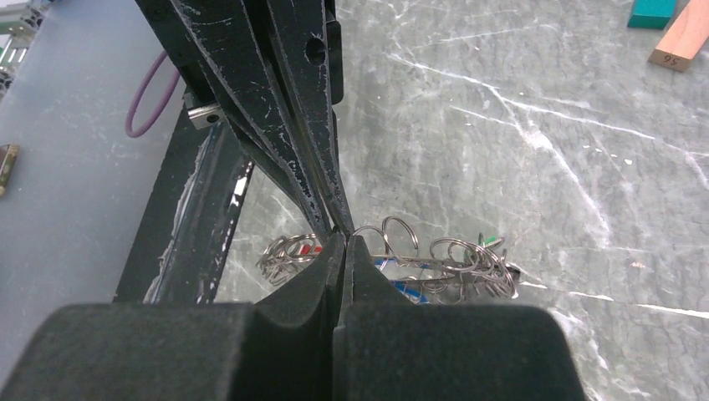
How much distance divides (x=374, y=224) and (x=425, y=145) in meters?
0.082

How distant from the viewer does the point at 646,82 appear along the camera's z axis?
27.6cm

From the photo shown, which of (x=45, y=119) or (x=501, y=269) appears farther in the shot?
(x=45, y=119)

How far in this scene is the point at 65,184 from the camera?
45.3 cm

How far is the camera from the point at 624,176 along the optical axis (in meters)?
0.261

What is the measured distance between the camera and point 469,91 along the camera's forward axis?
32.0 cm

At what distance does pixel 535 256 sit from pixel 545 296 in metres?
0.028

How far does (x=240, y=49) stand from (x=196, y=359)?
0.375ft

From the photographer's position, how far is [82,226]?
0.420 metres

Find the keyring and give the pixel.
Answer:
(456, 255)

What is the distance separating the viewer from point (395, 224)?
0.305 meters

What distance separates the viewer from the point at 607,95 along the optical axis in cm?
28.2

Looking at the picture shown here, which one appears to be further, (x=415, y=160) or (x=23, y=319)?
(x=23, y=319)

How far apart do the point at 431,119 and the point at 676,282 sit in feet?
0.688

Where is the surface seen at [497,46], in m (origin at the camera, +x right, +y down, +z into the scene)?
(0.123, -0.137, 0.325)

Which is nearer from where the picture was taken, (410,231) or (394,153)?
(410,231)

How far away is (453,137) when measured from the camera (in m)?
0.312

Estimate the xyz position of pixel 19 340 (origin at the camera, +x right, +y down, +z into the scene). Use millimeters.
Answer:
(-378, 157, 398)
